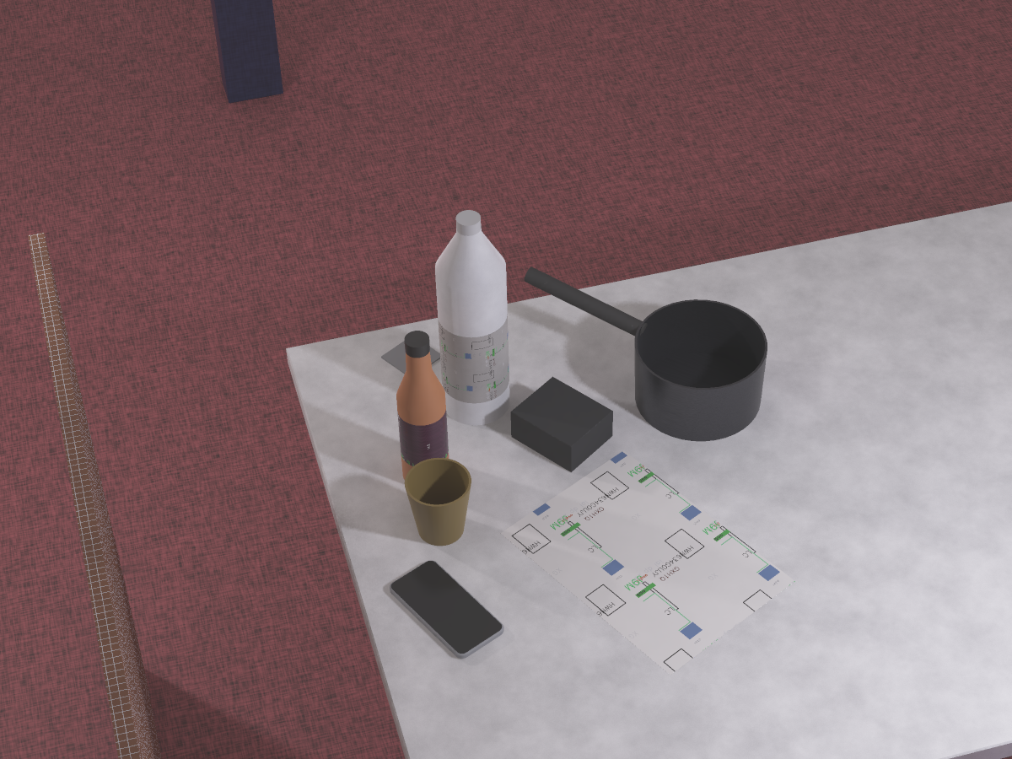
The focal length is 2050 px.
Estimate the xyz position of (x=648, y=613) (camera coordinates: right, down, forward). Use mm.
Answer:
(168, 277, 2433)

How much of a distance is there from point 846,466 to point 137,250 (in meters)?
1.744

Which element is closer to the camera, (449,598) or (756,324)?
(449,598)

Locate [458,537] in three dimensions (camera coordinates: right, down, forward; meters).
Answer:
(-0.058, 0.194, 2.520)

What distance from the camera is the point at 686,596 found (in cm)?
245.0

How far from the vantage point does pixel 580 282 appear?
12.429 ft

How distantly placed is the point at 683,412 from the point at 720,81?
1.768m

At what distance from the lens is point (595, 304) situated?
2.673 metres

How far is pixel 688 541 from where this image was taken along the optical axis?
8.244 feet

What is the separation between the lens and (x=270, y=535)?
335.3cm

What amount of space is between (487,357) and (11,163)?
1823mm

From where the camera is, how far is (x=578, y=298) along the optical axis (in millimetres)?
2677

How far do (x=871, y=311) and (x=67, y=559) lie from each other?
1.369 meters

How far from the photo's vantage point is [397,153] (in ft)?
13.390

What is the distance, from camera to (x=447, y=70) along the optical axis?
14.045 ft

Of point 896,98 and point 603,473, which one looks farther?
point 896,98

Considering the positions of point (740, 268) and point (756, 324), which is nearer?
point (756, 324)
